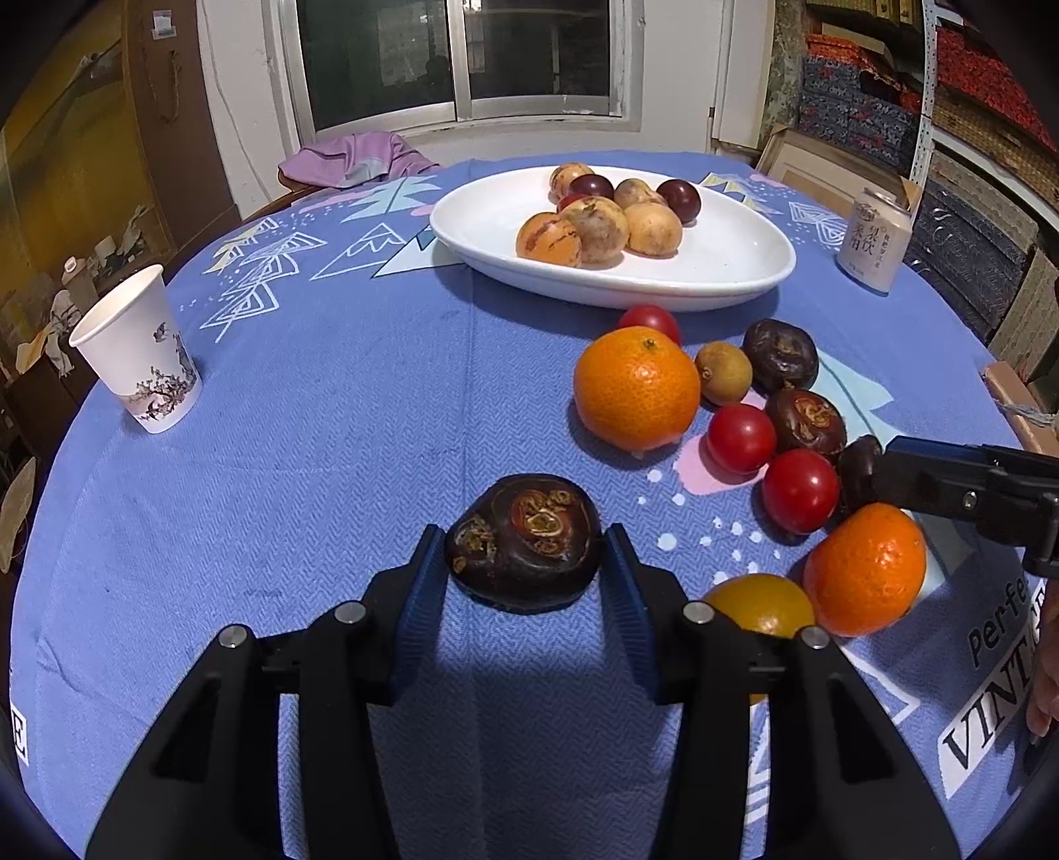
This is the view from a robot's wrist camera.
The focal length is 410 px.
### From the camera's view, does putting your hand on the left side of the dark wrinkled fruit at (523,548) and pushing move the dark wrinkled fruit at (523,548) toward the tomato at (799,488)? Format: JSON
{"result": "yes"}

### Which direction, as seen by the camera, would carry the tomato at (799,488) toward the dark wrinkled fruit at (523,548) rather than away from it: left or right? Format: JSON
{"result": "left"}

